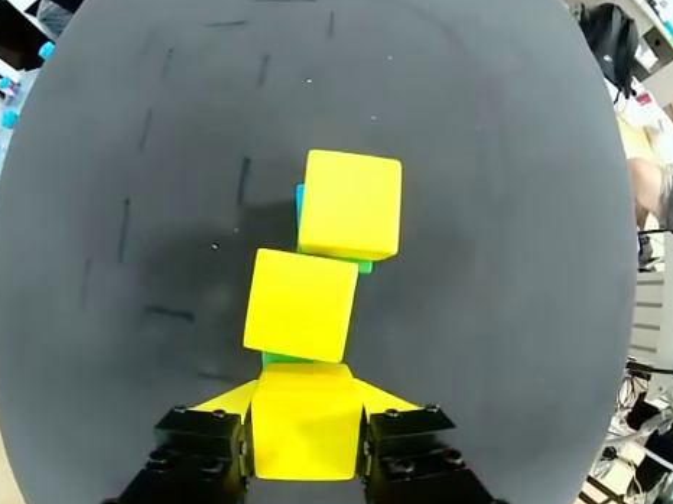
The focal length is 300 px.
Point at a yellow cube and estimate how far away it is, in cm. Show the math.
Position in the image: (350, 220)
Edges: (346, 258), (358, 154)
Span in pixels = sqrt((358 - 346)**2 + (258 - 154)**2) = 105 px
Physical span ~ 3.3 cm
Depth = focal length * physical span / span in pixels = 300 * 3.3 / 105 = 9.4 cm
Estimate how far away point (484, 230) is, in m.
0.175
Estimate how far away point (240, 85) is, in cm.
18.5
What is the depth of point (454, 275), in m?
0.175
